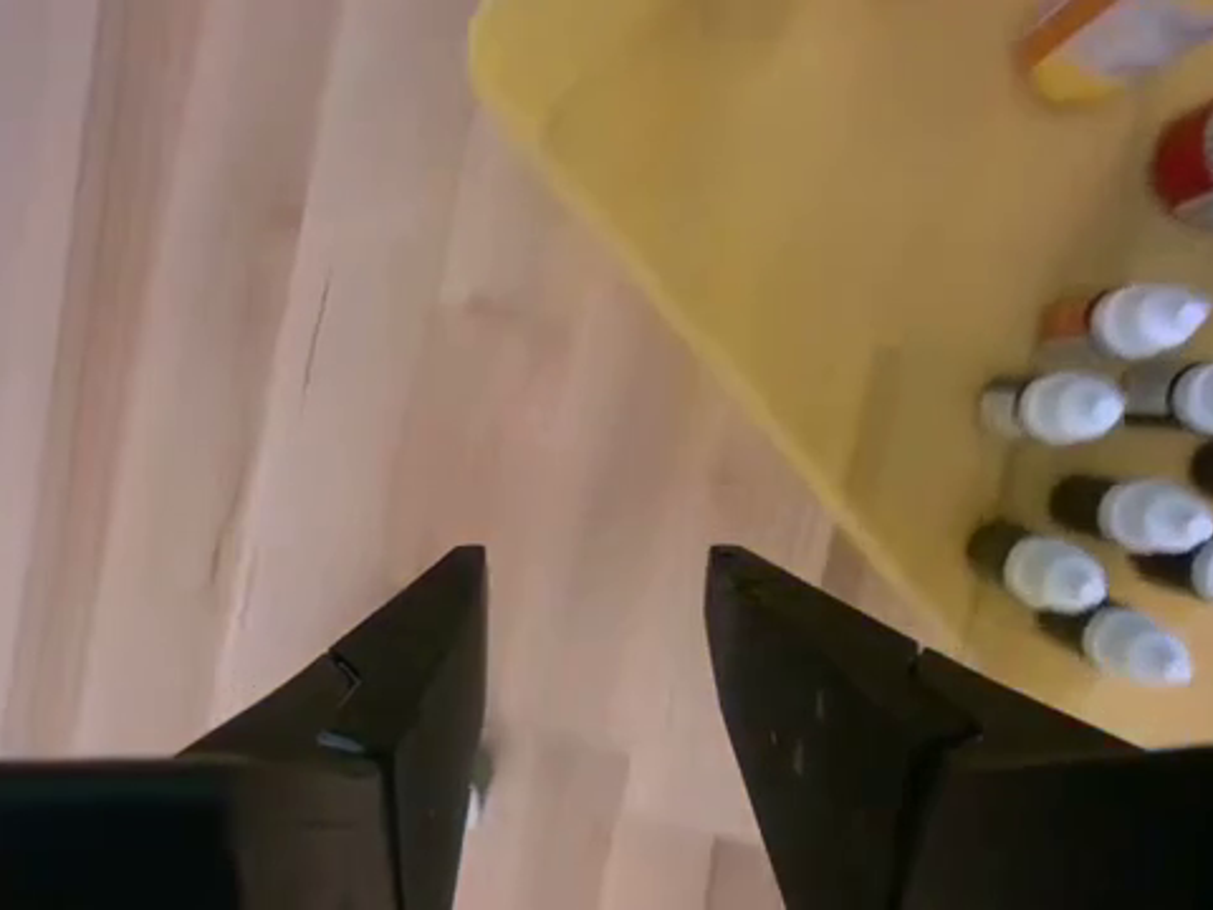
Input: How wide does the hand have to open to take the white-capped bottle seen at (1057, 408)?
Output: In reality, the white-capped bottle seen at (1057, 408) is 17 millimetres wide.
